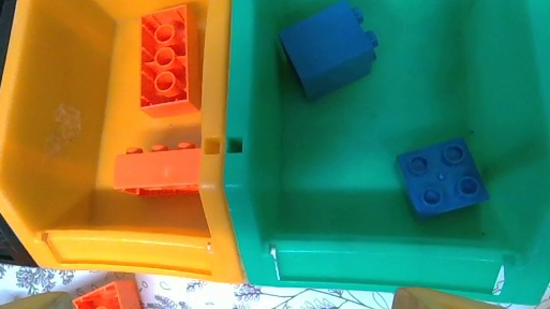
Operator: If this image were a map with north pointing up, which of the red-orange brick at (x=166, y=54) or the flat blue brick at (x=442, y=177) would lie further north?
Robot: the red-orange brick
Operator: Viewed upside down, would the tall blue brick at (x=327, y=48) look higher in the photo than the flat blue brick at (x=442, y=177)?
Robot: no
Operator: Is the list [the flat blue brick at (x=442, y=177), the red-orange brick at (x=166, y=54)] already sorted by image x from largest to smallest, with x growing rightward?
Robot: yes
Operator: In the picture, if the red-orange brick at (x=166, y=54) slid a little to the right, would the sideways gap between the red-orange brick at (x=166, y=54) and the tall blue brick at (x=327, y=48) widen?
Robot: no
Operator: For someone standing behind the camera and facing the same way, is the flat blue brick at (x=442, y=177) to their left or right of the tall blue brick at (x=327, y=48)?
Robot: right
